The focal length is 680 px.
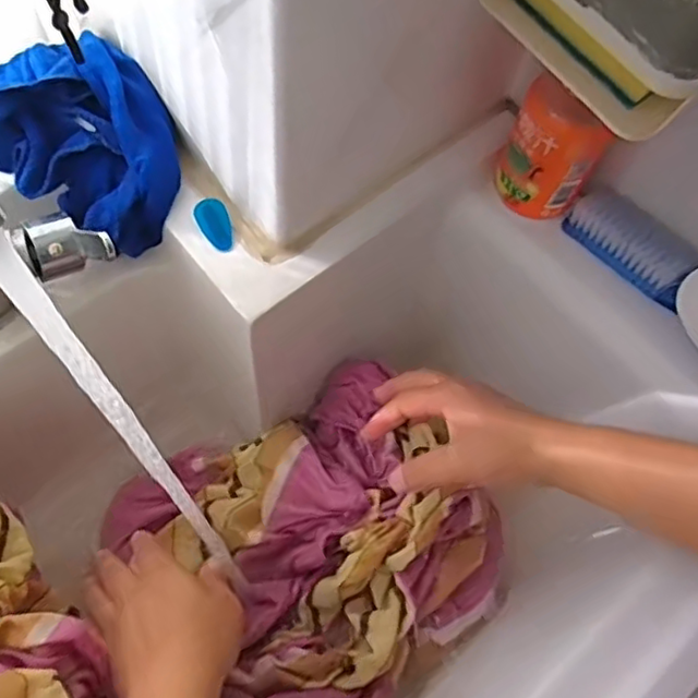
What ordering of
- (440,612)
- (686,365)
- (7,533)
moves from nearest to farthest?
(7,533)
(686,365)
(440,612)

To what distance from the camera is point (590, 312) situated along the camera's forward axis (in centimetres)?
51.0

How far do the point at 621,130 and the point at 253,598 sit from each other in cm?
41.7

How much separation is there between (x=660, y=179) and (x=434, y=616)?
0.366 metres

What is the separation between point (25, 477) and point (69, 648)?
255 mm

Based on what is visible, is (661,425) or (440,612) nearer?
(661,425)

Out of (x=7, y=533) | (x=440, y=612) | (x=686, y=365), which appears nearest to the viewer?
(x=7, y=533)

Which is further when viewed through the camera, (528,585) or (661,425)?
(528,585)

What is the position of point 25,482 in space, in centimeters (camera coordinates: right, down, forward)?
(-28.6, 11.6, 59.6)

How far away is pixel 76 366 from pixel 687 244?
0.420 meters

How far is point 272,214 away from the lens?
439 millimetres

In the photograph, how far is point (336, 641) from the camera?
53.3 cm

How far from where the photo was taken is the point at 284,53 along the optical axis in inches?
12.59

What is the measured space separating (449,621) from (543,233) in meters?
0.308

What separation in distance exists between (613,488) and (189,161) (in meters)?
0.350

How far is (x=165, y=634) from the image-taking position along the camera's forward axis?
38.9 cm

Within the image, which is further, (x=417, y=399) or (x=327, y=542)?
(x=327, y=542)

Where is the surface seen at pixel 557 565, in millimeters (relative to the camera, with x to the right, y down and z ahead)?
(165, 171, 560)

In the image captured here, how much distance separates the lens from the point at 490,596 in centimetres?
55.4

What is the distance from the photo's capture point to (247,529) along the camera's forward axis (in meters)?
0.543

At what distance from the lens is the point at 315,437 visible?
58.3 cm

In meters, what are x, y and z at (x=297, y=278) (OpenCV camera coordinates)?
(-0.036, -0.049, 0.459)

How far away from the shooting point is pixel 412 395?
464mm
